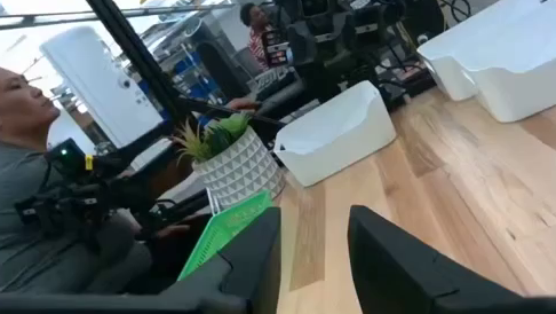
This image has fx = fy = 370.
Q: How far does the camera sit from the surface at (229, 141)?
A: 692mm, roughly.
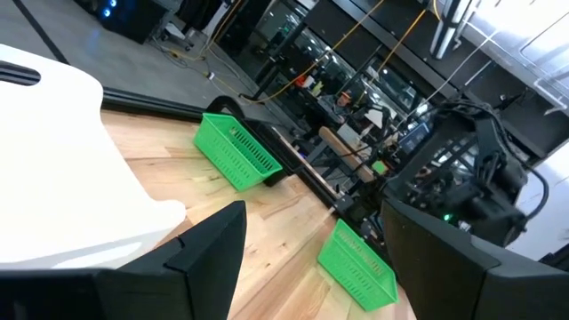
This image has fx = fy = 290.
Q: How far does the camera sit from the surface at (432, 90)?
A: 4060mm, roughly.
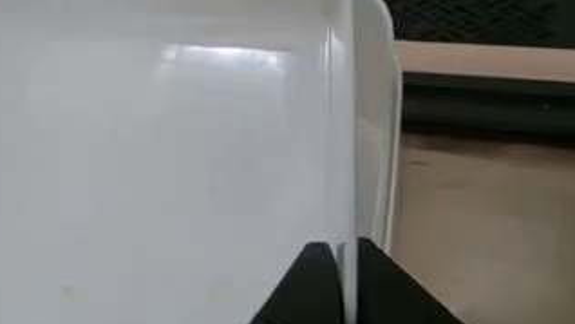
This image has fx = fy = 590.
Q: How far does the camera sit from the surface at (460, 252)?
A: 239mm, roughly.
